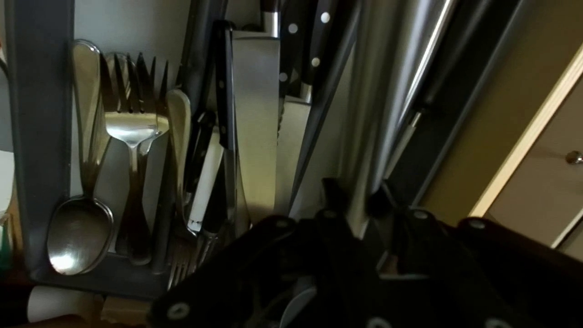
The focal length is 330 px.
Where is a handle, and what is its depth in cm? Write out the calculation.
Location: (223, 26)
Edge pixels: (222, 20), (226, 148)
Span in the image = √((226 − 222)² + (148 − 20)²) = 128 px
Actual span ≈ 10.4 cm
Distance = focal length × actual span / span in the image = 330 × 10.4 / 128 = 26.8 cm
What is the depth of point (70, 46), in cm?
27.3
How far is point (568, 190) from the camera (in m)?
0.714
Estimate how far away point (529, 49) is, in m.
0.244
